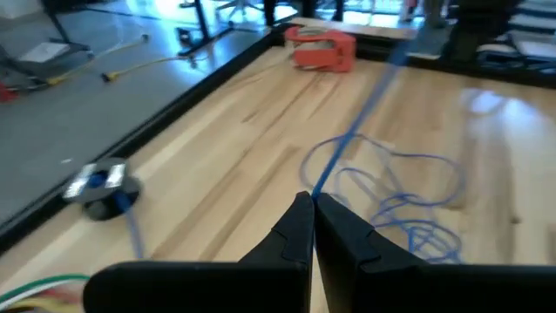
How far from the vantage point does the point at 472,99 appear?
1.389ft

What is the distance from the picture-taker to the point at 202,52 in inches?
109.42

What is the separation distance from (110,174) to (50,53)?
10.304 feet

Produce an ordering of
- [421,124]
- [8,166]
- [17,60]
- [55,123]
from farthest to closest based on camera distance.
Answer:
[17,60] > [55,123] > [8,166] > [421,124]

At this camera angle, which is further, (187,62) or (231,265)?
(187,62)

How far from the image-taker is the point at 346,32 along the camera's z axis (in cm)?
60.9

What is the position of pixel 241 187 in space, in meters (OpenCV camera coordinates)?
(-0.042, 0.036, 0.332)

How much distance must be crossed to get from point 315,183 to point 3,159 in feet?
7.335

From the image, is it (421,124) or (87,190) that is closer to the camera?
(87,190)

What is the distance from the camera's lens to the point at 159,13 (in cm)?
367.5

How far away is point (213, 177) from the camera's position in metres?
0.346

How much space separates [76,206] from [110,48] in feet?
10.973

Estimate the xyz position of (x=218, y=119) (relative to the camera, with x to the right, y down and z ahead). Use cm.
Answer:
(-9.2, -5.6, 43.6)

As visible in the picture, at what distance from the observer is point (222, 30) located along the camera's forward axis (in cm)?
311.8

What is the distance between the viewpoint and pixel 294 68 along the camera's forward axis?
1.781ft

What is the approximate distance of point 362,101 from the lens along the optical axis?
442 mm

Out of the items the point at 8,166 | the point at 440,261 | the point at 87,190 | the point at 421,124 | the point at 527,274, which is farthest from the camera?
the point at 8,166

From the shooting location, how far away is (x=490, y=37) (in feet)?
1.440

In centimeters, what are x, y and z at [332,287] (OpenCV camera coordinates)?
(1.5, 3.5, 7.5)

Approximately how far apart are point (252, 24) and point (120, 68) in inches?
58.50

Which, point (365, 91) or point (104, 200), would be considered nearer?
point (104, 200)

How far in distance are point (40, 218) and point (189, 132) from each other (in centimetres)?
20.0

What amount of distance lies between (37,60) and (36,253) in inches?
121.03
